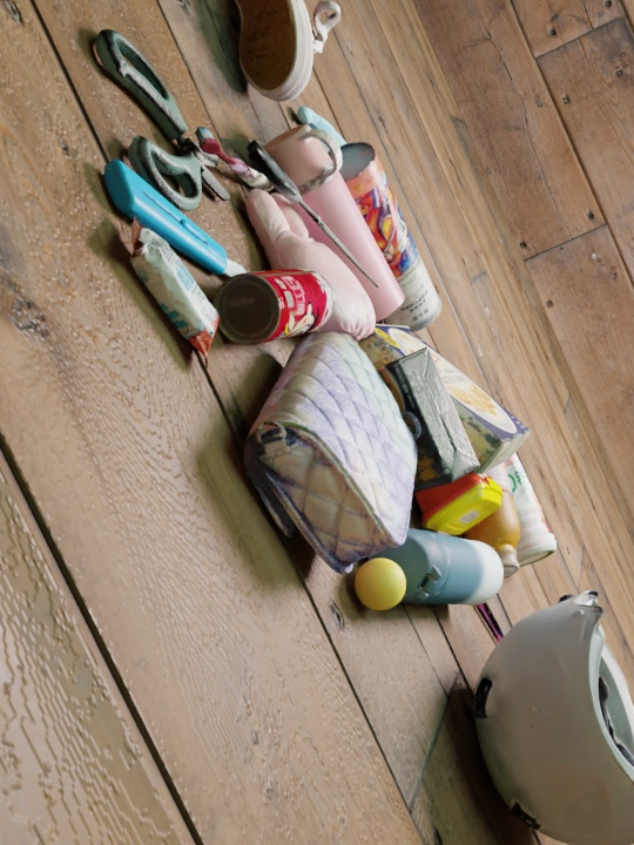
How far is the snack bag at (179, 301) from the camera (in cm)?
70.9
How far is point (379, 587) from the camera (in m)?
0.817
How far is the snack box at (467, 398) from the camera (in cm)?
108.7
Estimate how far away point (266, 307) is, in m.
0.815
